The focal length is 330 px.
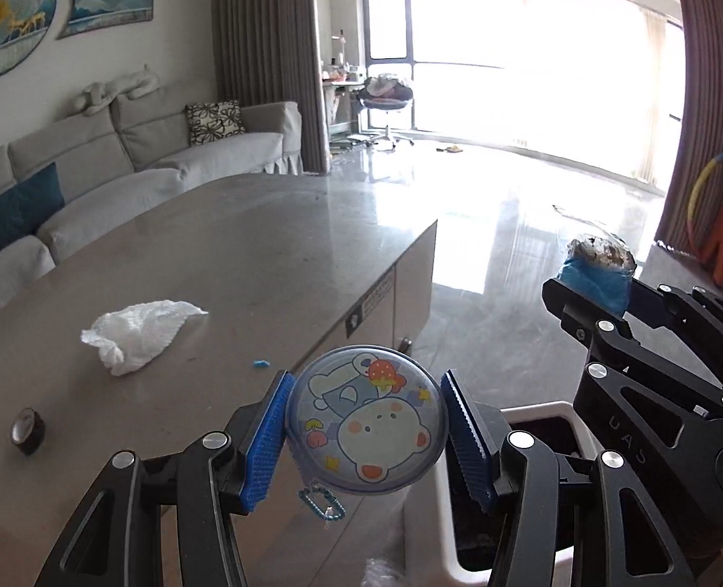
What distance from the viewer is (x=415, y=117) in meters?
3.725

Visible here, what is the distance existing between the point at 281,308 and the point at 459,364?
1.993 ft

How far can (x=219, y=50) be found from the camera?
204.3cm

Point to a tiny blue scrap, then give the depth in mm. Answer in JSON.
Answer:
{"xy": [261, 365], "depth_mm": 277}

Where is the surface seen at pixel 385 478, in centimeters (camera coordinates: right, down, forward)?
(0.7, 5.5, 8.6)

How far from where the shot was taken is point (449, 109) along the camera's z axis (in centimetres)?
346.2

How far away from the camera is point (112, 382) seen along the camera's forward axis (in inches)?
10.02

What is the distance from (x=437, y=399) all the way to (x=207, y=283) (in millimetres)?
371

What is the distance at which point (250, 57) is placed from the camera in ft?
6.553

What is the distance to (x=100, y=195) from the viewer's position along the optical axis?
1.121 meters

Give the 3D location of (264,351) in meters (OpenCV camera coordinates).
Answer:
(-0.089, 0.054, 0.290)

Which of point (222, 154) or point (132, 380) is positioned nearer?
point (132, 380)

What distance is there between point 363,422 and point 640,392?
90 mm

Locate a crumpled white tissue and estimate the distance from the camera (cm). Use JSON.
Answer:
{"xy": [136, 330], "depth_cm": 27.6}

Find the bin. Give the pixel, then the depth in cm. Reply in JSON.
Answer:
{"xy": [533, 412], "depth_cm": 35.4}

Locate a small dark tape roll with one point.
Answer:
[28, 431]

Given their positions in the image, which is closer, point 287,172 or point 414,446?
point 414,446

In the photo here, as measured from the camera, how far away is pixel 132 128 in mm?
1523

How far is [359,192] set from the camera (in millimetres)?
659

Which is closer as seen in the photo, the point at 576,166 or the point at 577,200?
the point at 577,200

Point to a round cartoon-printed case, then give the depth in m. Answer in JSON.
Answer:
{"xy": [367, 425], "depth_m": 0.097}

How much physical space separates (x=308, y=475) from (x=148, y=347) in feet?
0.891

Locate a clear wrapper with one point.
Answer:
(382,584)
